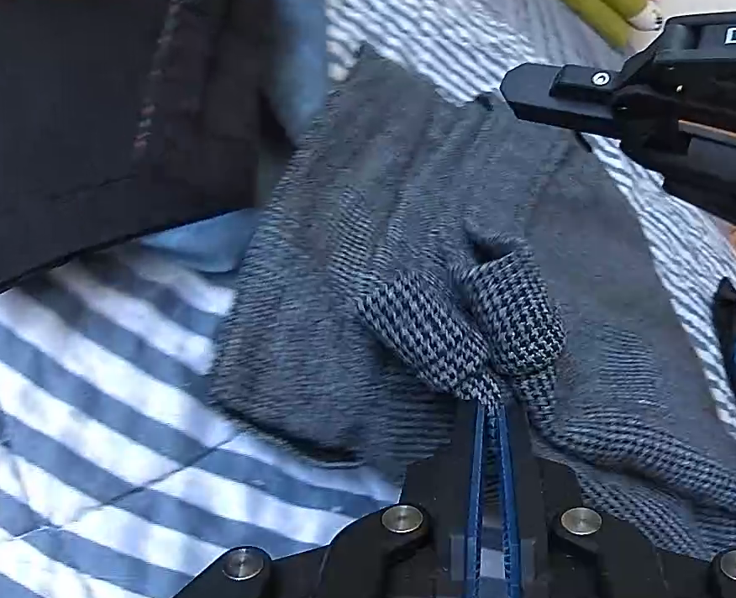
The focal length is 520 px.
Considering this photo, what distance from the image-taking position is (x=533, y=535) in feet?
0.238

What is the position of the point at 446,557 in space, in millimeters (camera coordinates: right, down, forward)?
(10, 40, 72)

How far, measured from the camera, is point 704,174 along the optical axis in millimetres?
139

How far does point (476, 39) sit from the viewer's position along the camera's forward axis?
38.0cm

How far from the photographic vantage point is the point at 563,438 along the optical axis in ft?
0.425

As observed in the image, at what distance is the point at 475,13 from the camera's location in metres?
0.421

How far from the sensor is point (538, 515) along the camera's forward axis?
7.7cm

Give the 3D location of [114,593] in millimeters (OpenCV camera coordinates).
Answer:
(-56, 60, 85)

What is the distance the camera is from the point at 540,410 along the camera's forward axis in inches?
5.10

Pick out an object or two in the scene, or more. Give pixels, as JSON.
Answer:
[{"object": "striped bed cover", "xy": [25, 463]}]

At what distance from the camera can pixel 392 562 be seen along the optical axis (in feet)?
0.235
